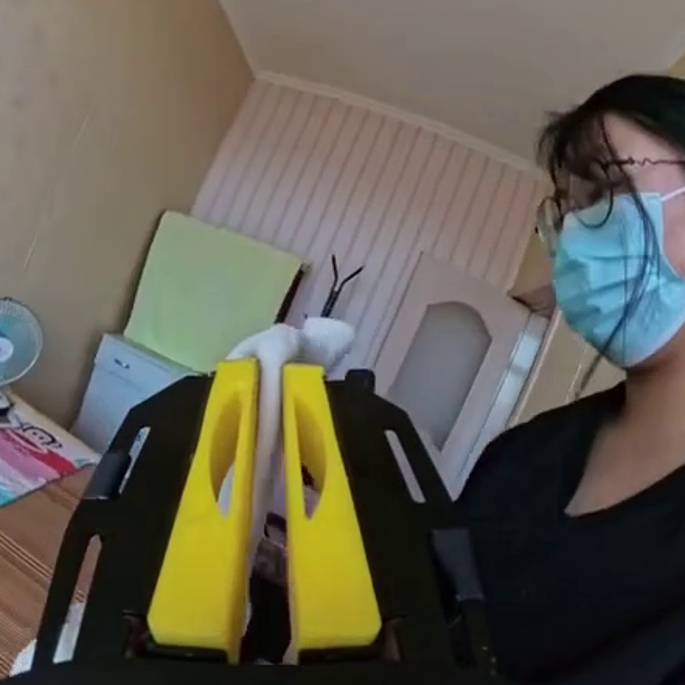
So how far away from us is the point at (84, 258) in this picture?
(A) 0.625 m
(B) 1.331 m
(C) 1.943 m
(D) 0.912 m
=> (C) 1.943 m
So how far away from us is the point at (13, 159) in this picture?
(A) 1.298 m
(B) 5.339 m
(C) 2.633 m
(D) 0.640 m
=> (A) 1.298 m
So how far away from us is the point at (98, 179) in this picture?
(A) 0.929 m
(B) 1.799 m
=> (B) 1.799 m
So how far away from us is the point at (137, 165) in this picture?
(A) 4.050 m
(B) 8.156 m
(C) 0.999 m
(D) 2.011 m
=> (D) 2.011 m
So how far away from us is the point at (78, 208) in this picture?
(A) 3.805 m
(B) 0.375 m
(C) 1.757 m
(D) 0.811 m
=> (C) 1.757 m
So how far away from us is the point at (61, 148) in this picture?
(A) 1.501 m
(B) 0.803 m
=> (A) 1.501 m
